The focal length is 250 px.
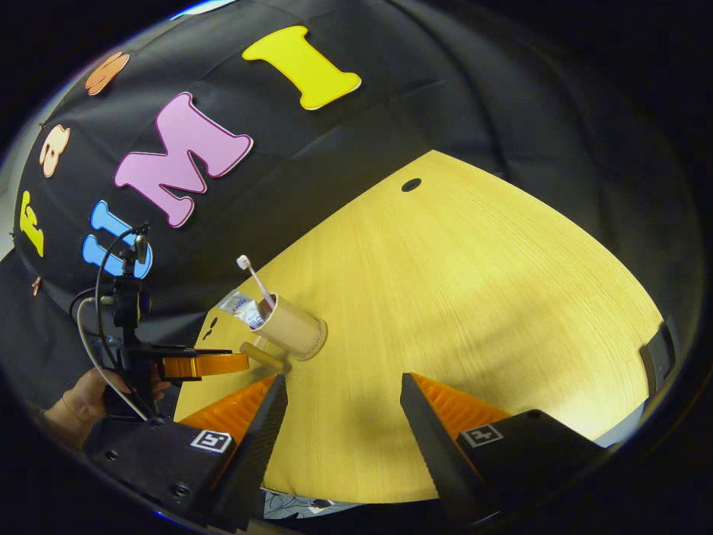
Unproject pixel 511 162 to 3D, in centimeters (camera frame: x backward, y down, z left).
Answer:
(-52.8, -33.8, -45.2)

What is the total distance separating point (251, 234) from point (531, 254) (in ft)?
2.269

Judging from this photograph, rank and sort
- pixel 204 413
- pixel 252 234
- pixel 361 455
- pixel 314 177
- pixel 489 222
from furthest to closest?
pixel 252 234 → pixel 314 177 → pixel 489 222 → pixel 361 455 → pixel 204 413

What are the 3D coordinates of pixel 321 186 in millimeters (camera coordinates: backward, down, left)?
(-625, -254, 91)

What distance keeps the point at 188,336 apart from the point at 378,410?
105.3 centimetres

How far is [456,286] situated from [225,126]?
2.017 ft

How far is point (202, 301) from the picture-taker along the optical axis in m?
0.811

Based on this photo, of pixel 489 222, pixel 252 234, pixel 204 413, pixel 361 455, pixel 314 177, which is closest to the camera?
pixel 204 413

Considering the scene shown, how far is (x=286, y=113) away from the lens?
0.450 metres

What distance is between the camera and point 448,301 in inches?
11.10

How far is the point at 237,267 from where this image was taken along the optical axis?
75.2cm

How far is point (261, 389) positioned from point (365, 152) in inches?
24.93

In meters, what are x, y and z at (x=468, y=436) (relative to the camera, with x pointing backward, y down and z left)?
(-0.066, 0.075, -0.048)

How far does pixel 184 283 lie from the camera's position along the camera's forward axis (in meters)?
0.721

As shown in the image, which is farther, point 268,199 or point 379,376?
point 268,199

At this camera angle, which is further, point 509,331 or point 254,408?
point 509,331

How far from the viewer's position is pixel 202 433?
60 mm

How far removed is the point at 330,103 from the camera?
0.457 meters

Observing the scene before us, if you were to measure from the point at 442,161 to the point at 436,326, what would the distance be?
46.1 cm

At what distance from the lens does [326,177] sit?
610 millimetres

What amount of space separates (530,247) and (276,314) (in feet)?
1.170

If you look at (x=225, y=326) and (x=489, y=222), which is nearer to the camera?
(x=489, y=222)

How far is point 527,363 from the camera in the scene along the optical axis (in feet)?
0.558
